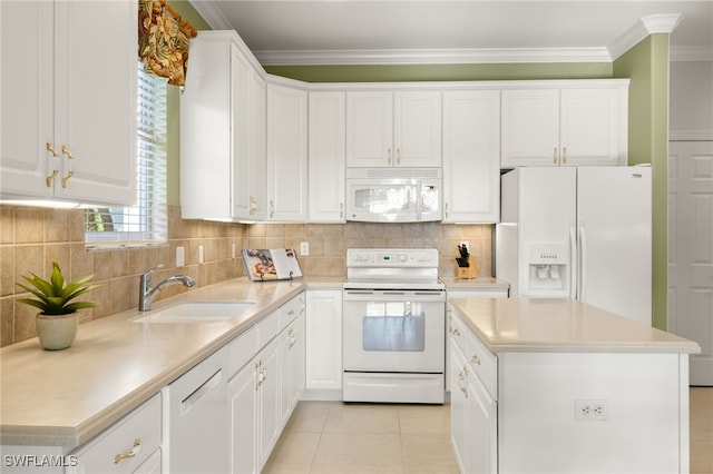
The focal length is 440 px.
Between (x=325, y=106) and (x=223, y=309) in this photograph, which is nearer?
(x=223, y=309)

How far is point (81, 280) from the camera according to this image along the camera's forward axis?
141 centimetres

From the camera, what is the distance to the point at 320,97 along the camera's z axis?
3.69 meters

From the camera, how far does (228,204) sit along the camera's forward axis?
2725 millimetres

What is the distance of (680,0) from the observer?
301 cm

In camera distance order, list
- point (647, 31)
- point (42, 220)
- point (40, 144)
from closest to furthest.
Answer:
1. point (40, 144)
2. point (42, 220)
3. point (647, 31)

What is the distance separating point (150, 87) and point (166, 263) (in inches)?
38.5

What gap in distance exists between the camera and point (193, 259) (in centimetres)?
288

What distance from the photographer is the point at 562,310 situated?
2.08 m

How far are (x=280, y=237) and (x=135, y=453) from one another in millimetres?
2994

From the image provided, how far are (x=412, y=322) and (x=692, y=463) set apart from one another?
181 cm

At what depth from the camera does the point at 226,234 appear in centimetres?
352

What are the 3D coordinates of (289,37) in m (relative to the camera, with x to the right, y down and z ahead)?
(-0.54, -1.60, 3.56)

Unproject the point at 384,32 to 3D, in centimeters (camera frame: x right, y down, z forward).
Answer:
(22, -160, 348)

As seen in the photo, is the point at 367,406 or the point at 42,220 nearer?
the point at 42,220

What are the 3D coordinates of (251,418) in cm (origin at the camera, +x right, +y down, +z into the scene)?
(-48, 83, 203)

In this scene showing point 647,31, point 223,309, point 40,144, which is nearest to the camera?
point 40,144

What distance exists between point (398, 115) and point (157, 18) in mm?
2024

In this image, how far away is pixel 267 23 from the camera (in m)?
3.33

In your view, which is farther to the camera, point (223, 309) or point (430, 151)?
point (430, 151)

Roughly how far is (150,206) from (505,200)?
2.58 meters

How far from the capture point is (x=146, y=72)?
222 cm

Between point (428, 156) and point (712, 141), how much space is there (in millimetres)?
2495
